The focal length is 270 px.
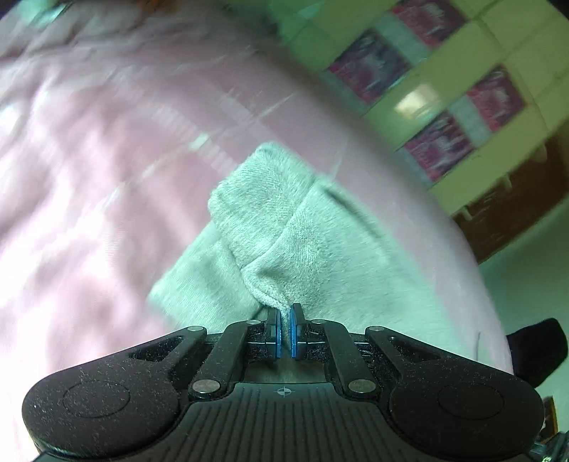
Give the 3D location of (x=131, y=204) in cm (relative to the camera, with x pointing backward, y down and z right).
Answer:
(-14.7, -2.7, -9.4)

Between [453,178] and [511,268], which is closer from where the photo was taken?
[453,178]

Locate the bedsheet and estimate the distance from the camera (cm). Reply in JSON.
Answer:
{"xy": [89, 171], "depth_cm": 13.6}

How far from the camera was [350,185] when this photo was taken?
415 millimetres

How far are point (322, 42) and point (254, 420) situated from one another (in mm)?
1880

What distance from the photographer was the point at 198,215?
0.597 feet

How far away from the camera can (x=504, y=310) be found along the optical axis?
6.609 ft

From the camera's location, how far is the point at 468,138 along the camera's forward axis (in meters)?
1.481

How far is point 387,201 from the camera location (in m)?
0.502

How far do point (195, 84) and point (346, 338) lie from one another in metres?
0.349

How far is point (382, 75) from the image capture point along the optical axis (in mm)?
1395

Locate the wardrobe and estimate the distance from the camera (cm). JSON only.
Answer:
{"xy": [443, 113], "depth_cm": 143.4}

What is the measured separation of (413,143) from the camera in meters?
1.637

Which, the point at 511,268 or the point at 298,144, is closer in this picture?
the point at 298,144

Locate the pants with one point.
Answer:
(284,231)

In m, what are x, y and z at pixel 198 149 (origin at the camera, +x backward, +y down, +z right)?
(-0.221, -0.088, -0.076)

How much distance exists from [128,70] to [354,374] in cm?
34.9

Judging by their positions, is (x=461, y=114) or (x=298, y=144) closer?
(x=298, y=144)

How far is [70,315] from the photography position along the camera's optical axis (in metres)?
0.091

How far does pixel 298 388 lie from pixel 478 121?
2.128 metres
